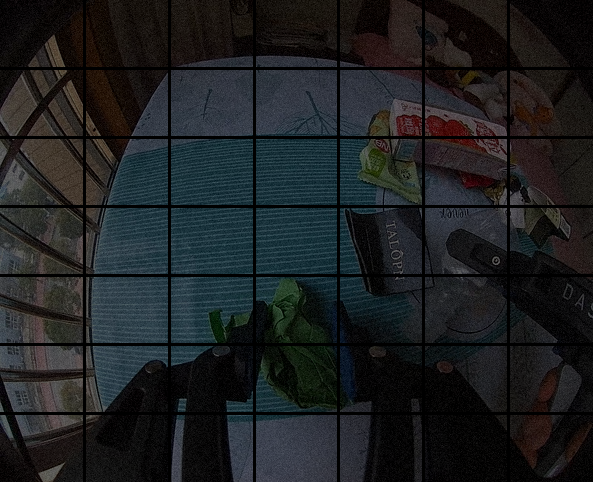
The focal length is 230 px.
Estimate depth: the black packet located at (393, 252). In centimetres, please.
Around 13.8 centimetres.
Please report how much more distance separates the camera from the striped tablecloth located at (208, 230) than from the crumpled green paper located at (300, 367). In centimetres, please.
Around 5.0 centimetres.
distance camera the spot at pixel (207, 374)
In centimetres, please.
Around 6.4 centimetres.
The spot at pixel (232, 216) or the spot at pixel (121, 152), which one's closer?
The spot at pixel (232, 216).
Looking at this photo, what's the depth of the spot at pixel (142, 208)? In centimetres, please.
Around 14.6 centimetres.
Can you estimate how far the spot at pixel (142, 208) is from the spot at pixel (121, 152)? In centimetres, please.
Around 56.2 centimetres.
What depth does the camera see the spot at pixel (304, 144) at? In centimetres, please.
Around 18.2 centimetres.
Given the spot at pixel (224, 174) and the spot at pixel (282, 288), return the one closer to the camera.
The spot at pixel (282, 288).
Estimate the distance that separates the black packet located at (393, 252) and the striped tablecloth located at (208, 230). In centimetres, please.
Around 12.3 centimetres.
